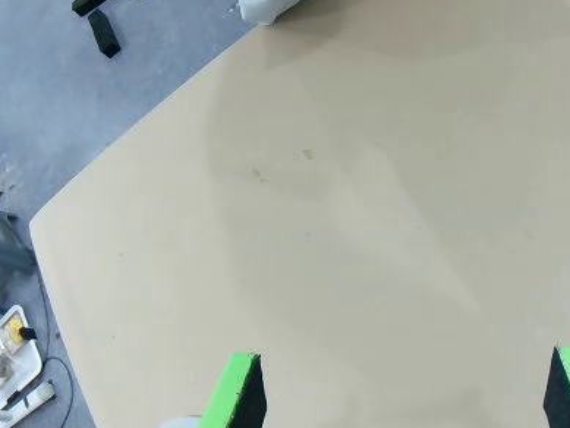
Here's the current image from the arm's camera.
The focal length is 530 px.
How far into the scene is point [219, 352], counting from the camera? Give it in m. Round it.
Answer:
0.52 metres
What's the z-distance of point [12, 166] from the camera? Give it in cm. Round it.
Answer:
211 centimetres
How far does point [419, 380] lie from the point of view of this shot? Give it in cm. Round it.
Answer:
43 centimetres
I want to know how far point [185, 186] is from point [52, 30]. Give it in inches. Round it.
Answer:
83 inches
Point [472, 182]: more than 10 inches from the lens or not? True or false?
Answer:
true
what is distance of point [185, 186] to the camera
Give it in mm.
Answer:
586 millimetres
